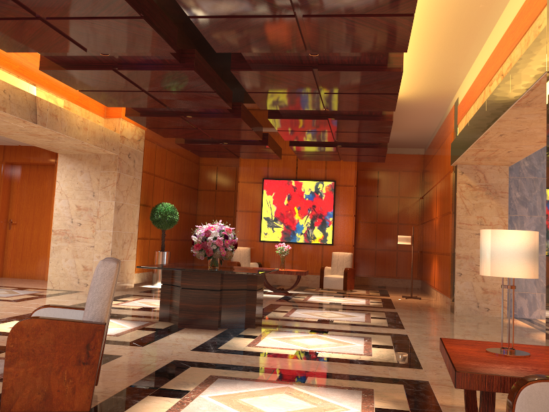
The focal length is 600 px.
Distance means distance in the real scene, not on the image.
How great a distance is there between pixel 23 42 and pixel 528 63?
5.50 m

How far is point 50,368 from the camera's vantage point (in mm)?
3668

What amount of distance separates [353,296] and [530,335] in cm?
542

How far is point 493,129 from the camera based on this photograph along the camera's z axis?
7.72 metres

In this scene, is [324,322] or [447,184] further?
[447,184]

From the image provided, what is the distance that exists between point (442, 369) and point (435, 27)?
4.68m

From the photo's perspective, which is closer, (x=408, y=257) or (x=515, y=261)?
(x=515, y=261)

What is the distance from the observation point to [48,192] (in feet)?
46.0

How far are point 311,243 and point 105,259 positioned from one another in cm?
1219

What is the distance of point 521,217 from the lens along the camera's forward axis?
35.8ft

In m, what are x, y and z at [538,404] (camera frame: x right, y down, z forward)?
(1.13, 0.84, 2.57)

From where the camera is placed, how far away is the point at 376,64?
7268 millimetres

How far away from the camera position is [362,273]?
1791 centimetres

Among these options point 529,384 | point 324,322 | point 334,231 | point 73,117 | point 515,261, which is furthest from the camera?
point 334,231

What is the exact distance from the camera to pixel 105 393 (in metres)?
4.30

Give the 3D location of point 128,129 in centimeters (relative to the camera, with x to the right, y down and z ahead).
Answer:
(-307, -161, 1248)

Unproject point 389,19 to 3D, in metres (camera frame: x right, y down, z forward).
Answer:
(1.09, -1.77, 5.58)

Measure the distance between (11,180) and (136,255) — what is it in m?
3.74

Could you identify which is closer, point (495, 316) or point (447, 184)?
point (495, 316)

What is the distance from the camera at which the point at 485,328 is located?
9.05 meters

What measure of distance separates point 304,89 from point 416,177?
10341 mm

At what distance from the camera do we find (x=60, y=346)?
12.1ft

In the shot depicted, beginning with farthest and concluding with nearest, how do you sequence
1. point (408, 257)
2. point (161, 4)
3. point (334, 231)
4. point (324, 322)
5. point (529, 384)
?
point (408, 257) > point (334, 231) > point (324, 322) > point (161, 4) > point (529, 384)
